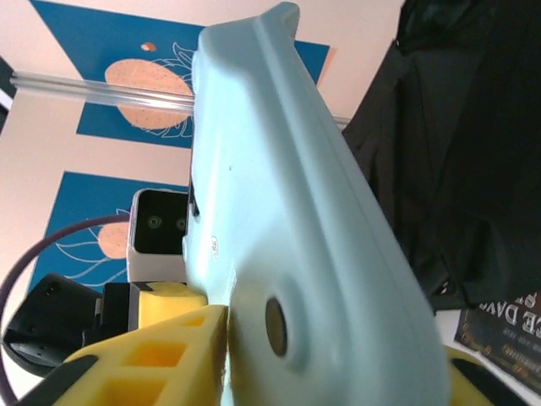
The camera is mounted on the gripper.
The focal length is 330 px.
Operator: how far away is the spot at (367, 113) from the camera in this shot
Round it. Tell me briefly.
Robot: Seen from the camera, the spot at (367, 113) lies at a depth of 47cm.
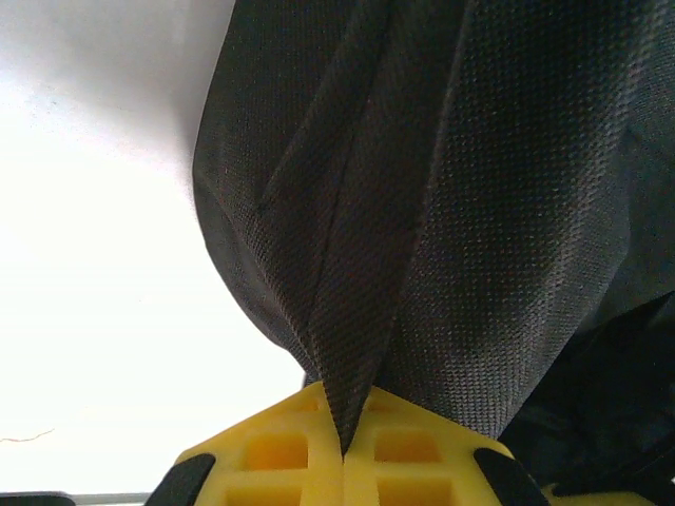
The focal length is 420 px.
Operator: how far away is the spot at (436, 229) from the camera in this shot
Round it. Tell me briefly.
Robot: Seen from the camera, the spot at (436, 229) lies at a depth of 8cm.
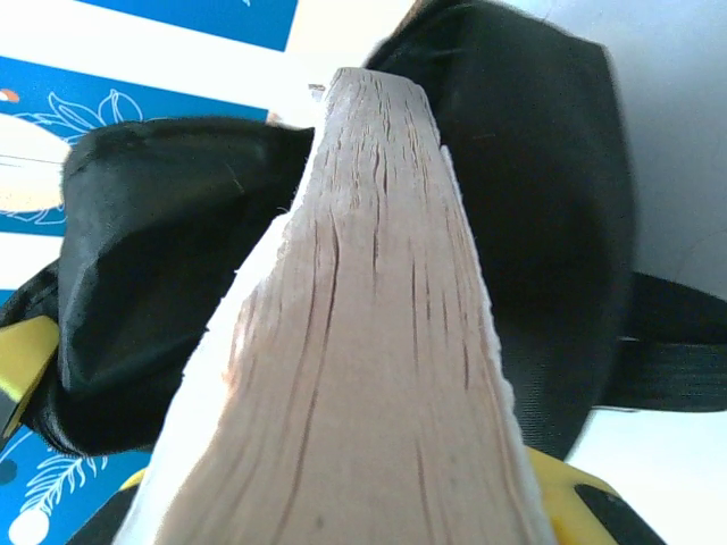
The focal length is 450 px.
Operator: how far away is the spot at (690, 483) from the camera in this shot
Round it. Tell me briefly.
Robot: Seen from the camera, the spot at (690, 483) lies at a depth of 21cm.
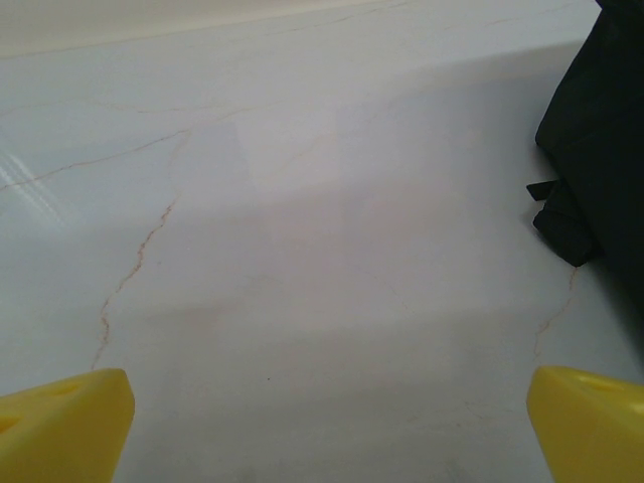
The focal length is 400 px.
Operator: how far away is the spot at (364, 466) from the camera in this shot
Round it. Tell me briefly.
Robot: Seen from the camera, the spot at (364, 466) lies at a depth of 14cm.
